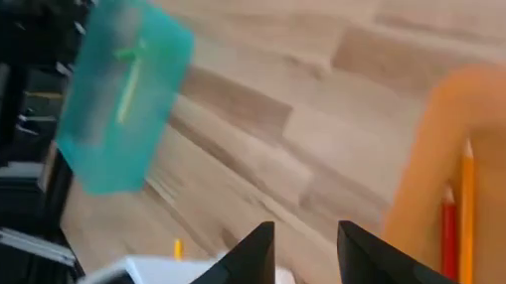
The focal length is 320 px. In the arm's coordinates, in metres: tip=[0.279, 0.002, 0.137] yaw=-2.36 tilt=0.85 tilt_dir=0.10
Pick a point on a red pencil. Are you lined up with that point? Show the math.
Red pencil: pixel (450, 231)
Going straight down, the gripper lands at: (436, 227)
Error right in the picture: about 0.010 m
Error up in the picture: about -0.003 m
Picture right, in the arm's axes = (cos(yaw), sin(yaw)) = (cos(-2.36), sin(-2.36)) = (-0.710, -0.704)
Picture up, in the arm's axes = (-sin(yaw), cos(yaw)) = (0.704, -0.710)
Move = error right * picture right + error up * picture up = 0.010 * (-0.710, -0.704) + (-0.003) * (0.704, -0.710) = (-0.009, -0.005) m
Goal = tip + move = (0.279, 0.002) + (-0.009, -0.005) = (0.270, -0.003) m
Length of the move = sqrt((-0.009)^2 + (-0.005)^2) = 0.010 m
Lined up (within 0.02 m)? 0.010 < 0.02, so yes
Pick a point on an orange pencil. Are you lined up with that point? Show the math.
Orange pencil: pixel (467, 211)
Going straight down, the gripper lands at: (436, 227)
Error right in the picture: about 0.020 m
Error up in the picture: about 0.010 m
Picture right, in the arm's axes = (cos(yaw), sin(yaw)) = (cos(-2.36), sin(-2.36)) = (-0.710, -0.704)
Picture up, in the arm's axes = (-sin(yaw), cos(yaw)) = (0.704, -0.710)
Move = error right * picture right + error up * picture up = 0.020 * (-0.710, -0.704) + 0.010 * (0.704, -0.710) = (-0.007, -0.021) m
Goal = tip + move = (0.279, 0.002) + (-0.007, -0.021) = (0.272, -0.019) m
Length of the move = sqrt((-0.007)^2 + (-0.021)^2) = 0.022 m
Lined up (within 0.02 m)? 0.022 >= 0.02, so no
